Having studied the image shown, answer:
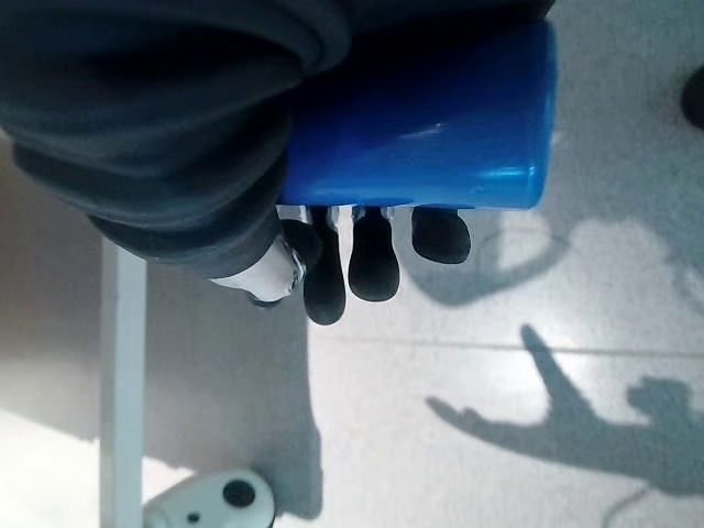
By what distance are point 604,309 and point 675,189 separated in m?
0.11

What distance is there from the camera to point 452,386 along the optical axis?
33.6cm

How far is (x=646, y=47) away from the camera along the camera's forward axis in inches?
10.73

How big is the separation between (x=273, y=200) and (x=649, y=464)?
373 mm

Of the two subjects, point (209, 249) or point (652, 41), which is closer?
point (209, 249)

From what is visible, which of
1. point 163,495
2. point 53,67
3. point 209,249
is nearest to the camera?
point 53,67

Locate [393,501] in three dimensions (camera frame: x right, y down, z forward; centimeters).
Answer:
(5.9, 22.5, 36.0)

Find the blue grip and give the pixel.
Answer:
(440,122)

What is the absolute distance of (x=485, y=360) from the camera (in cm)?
32.5

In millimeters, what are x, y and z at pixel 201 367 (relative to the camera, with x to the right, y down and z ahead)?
(-179, 115, 467)

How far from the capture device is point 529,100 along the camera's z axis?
0.08 metres

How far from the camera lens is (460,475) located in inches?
13.16

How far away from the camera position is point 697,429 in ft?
0.87

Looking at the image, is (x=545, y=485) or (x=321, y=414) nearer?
(x=545, y=485)

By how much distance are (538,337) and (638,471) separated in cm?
12.7

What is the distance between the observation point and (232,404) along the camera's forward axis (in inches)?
17.54

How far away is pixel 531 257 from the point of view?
1.015 ft

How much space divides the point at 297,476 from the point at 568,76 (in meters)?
0.48
